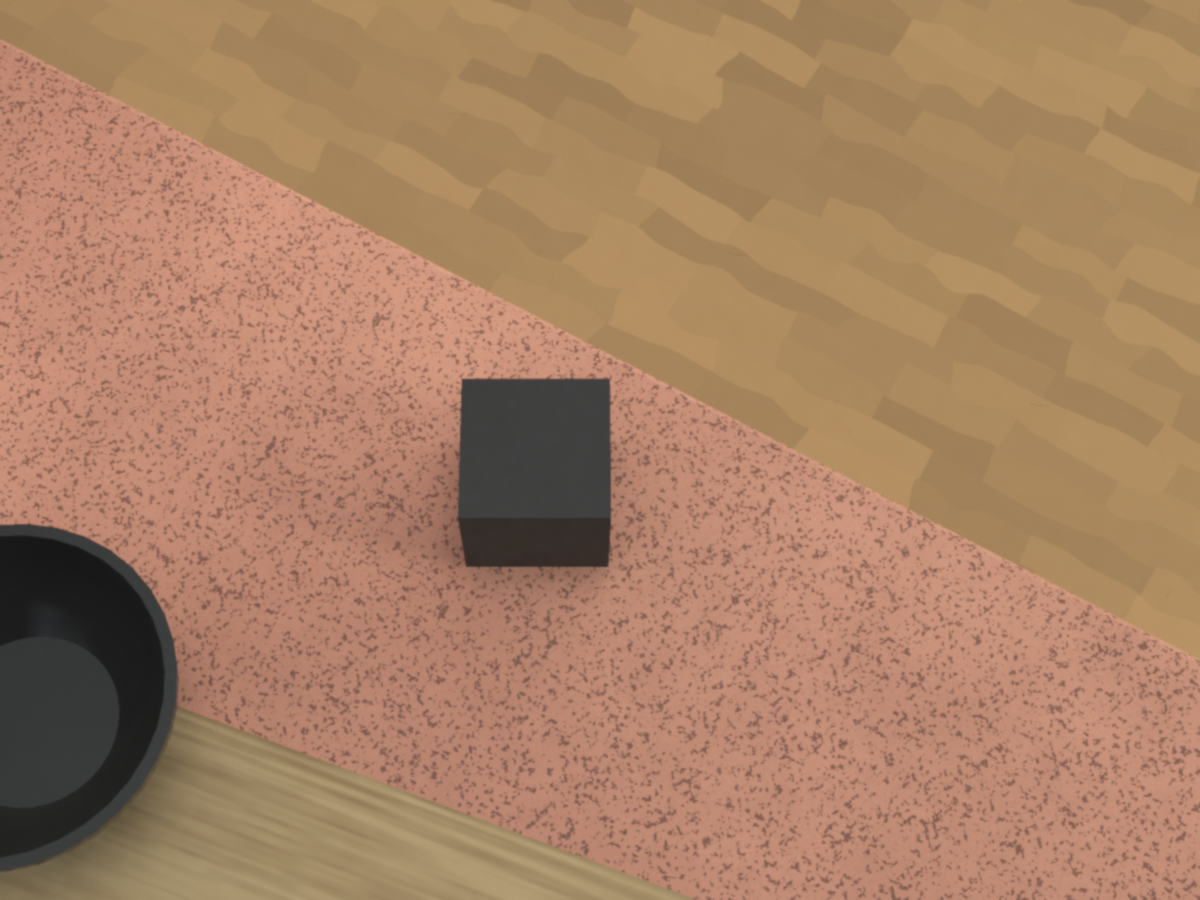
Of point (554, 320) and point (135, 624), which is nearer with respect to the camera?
point (135, 624)

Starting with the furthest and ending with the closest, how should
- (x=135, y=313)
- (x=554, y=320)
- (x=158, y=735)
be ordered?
(x=554, y=320) → (x=135, y=313) → (x=158, y=735)

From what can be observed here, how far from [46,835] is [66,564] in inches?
2.61

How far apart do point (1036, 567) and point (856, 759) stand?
97.2cm

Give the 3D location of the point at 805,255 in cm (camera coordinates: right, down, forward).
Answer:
(17.1, -16.2, 148.8)

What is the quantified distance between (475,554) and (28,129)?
0.189m

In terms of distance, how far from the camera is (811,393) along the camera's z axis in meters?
1.440

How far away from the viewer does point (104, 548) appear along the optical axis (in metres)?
0.437

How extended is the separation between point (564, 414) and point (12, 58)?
213 mm

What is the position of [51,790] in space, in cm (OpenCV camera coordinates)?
(-13.6, 8.4, 44.3)

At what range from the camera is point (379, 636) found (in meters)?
0.464

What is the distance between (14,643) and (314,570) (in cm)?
7.8

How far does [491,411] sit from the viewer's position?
448 mm

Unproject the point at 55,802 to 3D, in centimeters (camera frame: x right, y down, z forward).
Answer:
(-13.4, 8.7, 44.2)

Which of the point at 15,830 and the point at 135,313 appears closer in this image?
the point at 15,830

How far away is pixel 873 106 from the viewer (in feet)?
5.066

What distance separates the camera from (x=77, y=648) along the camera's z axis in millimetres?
457

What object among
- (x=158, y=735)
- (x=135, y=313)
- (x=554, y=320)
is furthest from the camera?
(x=554, y=320)

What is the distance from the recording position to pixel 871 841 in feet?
1.462

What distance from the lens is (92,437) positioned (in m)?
0.484

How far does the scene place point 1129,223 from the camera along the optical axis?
1504 millimetres

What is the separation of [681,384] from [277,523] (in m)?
0.980

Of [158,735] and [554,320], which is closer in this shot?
[158,735]
